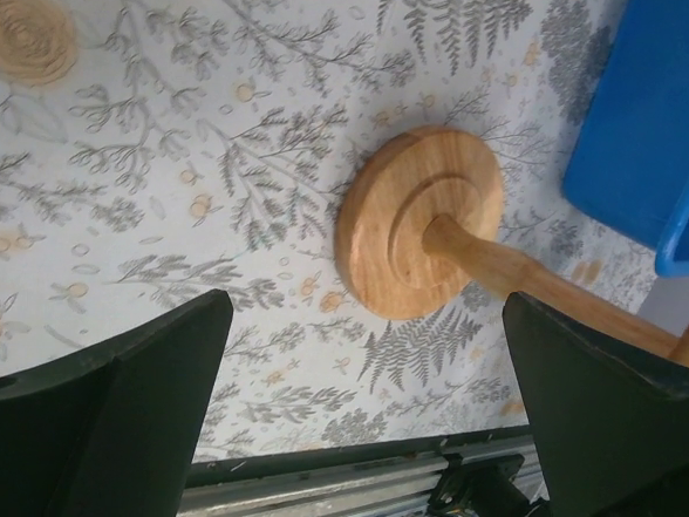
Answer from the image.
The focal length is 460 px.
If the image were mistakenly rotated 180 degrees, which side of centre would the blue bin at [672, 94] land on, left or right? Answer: left
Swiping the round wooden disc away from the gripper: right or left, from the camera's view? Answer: right
